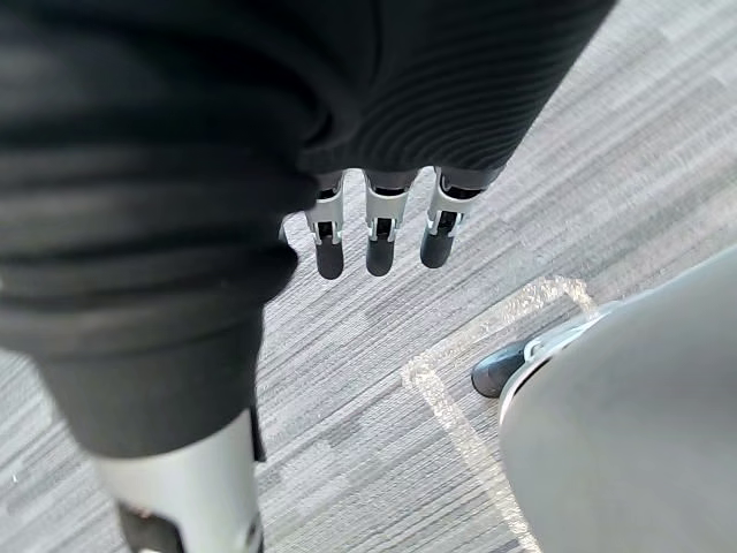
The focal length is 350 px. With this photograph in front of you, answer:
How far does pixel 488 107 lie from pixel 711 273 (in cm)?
8.7

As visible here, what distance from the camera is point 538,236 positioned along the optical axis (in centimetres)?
54.3

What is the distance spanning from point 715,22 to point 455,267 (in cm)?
54.4

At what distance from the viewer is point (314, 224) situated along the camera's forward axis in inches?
6.23

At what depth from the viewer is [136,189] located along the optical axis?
0.039m

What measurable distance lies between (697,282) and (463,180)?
0.250 ft

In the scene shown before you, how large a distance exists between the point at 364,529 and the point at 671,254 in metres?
0.623

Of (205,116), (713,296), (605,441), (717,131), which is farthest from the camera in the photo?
(717,131)

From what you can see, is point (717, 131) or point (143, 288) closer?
point (143, 288)

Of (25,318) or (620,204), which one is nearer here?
(25,318)

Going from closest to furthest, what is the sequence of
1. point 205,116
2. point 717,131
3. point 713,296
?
point 205,116 < point 713,296 < point 717,131

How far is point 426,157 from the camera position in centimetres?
8.5

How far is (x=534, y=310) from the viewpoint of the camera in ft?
1.742

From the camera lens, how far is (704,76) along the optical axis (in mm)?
501

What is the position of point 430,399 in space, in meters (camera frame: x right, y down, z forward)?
(0.118, 0.176, 0.562)

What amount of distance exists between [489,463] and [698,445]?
0.477 meters

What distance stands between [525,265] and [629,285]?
139mm

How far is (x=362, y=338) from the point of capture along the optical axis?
1.995 ft

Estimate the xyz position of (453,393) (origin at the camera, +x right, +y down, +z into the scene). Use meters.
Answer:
(0.152, 0.163, 0.552)

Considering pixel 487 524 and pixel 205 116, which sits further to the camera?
pixel 487 524

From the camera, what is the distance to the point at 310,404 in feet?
2.039

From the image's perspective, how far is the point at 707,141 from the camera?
49.1 cm

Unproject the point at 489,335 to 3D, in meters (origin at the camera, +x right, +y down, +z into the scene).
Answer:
(0.208, 0.071, 0.546)
